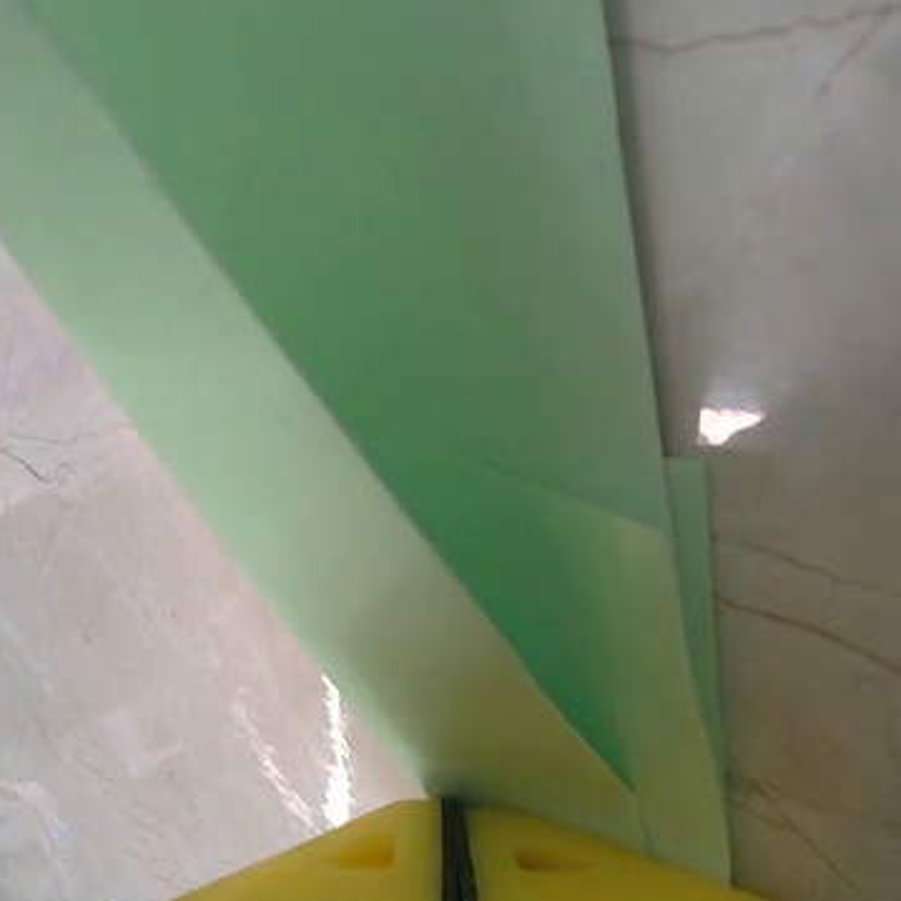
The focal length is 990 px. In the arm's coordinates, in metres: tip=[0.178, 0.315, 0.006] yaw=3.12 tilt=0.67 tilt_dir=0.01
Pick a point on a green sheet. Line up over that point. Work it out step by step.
Green sheet: at (284, 126)
Spot straight below the gripper: (473, 841)
Offset right in the picture ≈ -0.014 m
Offset up in the picture ≈ 0.064 m
Picture right, in the arm's axes = (cos(yaw), sin(yaw)) = (cos(3.12), sin(3.12)) = (-1.000, 0.022)
Picture up, in the arm's axes = (-sin(yaw), cos(yaw)) = (-0.022, -1.000)
Move = offset right × picture right + offset up × picture up = -0.014 × (-1.000, 0.022) + 0.064 × (-0.022, -1.000) = (0.013, -0.064) m
Target = tip + move = (0.178, 0.315) + (0.013, -0.064) = (0.191, 0.251) m
Distance to move = √(0.013² + (-0.064)²) = 0.065 m
Already lined up (within 0.02 m)? 0.065 ≥ 0.02, so no
